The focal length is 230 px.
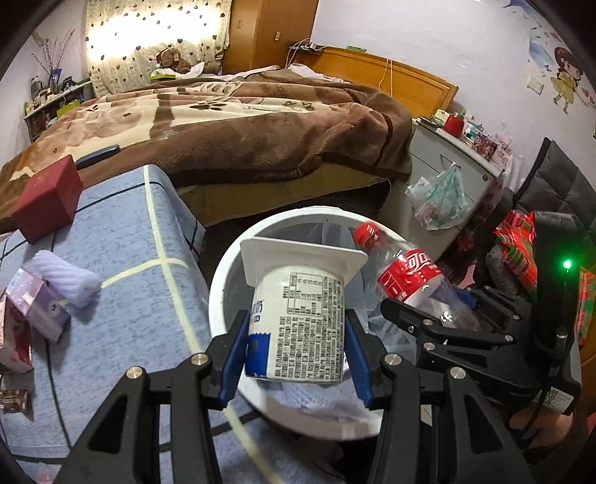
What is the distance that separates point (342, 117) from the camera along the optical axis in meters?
0.683

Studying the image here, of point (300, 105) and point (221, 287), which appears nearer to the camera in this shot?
point (221, 287)

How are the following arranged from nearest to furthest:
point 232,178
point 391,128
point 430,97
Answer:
1. point 232,178
2. point 391,128
3. point 430,97

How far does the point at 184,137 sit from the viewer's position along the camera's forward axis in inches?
18.05

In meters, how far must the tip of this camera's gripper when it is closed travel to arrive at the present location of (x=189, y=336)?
0.090

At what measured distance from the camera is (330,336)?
91 mm

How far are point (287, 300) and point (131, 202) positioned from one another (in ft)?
0.890

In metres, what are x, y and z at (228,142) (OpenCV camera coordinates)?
(-0.163, -0.282, 0.496)

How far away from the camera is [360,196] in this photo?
1130mm

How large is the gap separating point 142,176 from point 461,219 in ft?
3.249

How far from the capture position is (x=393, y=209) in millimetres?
1005

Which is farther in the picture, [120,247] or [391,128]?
[391,128]

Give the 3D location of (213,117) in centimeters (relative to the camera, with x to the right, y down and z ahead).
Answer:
(-26.9, -45.9, 61.9)

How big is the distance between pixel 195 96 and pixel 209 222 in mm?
693

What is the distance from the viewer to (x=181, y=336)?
0.155 metres

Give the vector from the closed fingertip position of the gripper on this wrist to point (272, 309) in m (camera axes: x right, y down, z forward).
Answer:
(-0.009, -0.014, -0.039)

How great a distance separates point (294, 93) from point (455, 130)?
0.701m

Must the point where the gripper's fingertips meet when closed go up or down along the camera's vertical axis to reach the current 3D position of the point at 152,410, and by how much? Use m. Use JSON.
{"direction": "down", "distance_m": 0.019}

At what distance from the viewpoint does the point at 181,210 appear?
37.7cm

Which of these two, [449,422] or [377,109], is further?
[377,109]

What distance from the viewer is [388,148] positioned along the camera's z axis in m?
0.764

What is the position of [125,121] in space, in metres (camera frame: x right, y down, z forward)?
(-0.613, -0.492, 0.549)

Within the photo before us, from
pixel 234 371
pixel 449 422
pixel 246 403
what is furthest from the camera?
pixel 246 403

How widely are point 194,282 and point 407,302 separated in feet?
0.620

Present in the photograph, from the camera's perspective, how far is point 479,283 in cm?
45.1

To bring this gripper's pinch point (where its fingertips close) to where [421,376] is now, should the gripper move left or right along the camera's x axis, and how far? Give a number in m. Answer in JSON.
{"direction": "right", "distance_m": 0.048}

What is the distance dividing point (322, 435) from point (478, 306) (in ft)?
0.545
